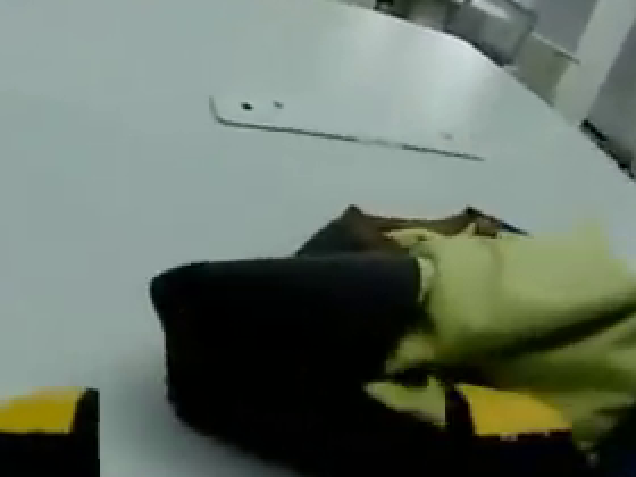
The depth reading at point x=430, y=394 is 19.9 centimeters.
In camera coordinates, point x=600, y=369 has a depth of 18.8 centimeters.
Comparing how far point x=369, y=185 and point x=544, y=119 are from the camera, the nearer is point x=369, y=185.
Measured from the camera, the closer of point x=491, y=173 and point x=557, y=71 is point x=491, y=173.
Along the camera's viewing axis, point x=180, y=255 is 24.6 centimeters out.
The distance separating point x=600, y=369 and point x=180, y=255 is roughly 21.8 centimeters.
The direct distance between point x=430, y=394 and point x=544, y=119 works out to 74.0 centimeters.
